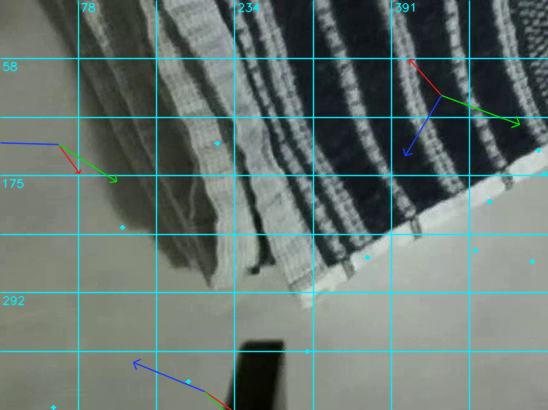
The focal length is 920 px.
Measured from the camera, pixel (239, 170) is 27 cm away.
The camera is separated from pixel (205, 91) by 26 cm.
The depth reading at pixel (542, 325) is 39 cm.
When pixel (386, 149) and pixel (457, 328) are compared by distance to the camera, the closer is pixel (386, 149).
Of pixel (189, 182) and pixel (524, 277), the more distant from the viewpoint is pixel (524, 277).
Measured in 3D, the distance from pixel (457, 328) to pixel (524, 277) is 4 cm.
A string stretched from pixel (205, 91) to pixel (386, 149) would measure 7 cm.
